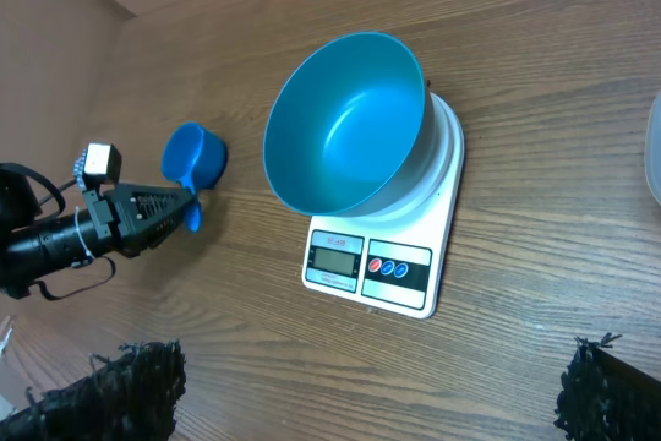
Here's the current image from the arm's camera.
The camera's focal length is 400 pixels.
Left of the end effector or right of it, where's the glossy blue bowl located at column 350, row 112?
Left for the glossy blue bowl located at column 350, row 112.
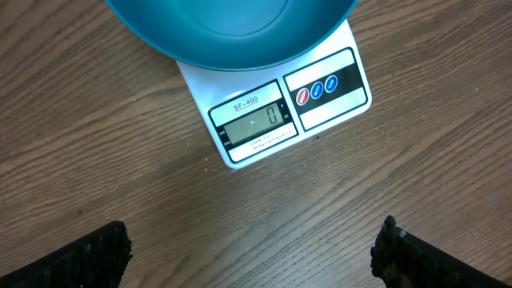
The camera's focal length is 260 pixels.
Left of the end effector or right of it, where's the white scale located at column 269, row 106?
Right for the white scale located at column 269, row 106.
